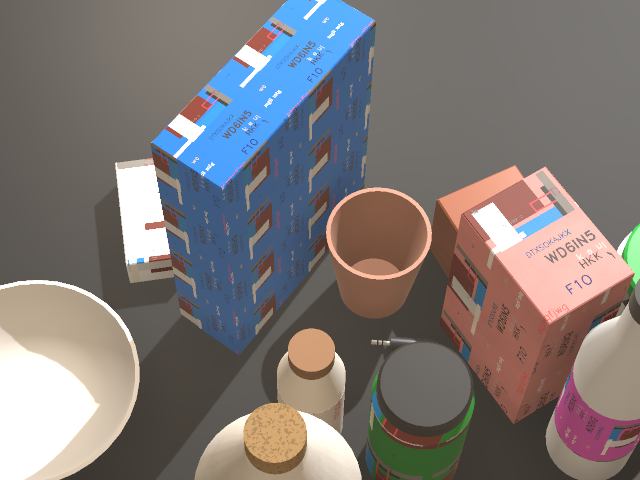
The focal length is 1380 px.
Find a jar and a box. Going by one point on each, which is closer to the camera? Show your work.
Jar: at (419, 413), depth ≈ 84.7 cm
Box: at (142, 222), depth ≈ 102.7 cm
Compare the depths: 84.7 < 102.7
Closer: jar
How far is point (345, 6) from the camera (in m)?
0.87
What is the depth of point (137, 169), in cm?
105.0
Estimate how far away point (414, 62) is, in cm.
113.8
